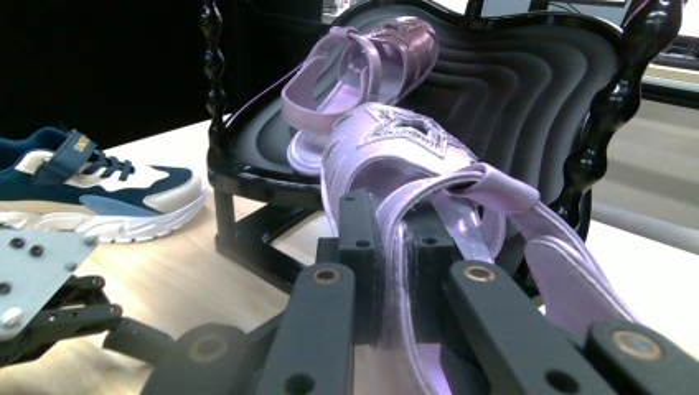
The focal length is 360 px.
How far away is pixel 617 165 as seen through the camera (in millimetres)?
1538

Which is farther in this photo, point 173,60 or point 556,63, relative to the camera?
point 173,60

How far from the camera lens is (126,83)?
119.5 centimetres

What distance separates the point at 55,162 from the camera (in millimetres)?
294

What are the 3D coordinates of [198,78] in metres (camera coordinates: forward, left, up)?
(1.445, 0.609, 0.481)

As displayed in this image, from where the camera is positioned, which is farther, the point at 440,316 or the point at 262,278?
the point at 262,278

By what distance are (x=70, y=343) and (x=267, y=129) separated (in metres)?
0.22

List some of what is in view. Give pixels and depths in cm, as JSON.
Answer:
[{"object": "lilac sandal", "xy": [396, 165], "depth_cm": 12.0}]

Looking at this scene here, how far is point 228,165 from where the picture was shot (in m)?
0.27

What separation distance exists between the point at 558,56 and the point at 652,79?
105.0cm

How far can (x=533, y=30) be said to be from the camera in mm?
331

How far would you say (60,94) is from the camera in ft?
3.40

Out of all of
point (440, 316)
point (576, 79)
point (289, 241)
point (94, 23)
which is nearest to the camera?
point (440, 316)

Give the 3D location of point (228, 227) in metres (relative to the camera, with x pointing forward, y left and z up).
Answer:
(0.334, 0.112, -0.029)

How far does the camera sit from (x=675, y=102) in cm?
98.4

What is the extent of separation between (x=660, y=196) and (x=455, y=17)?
5.311 ft

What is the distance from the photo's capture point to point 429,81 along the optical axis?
32.0cm
